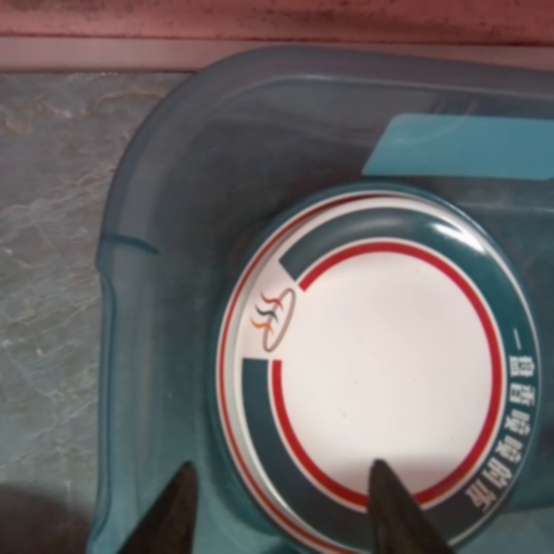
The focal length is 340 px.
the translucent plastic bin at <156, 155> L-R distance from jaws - left by 4.2 cm
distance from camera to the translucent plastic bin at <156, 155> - 12.1 cm
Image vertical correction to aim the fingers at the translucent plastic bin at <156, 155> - up
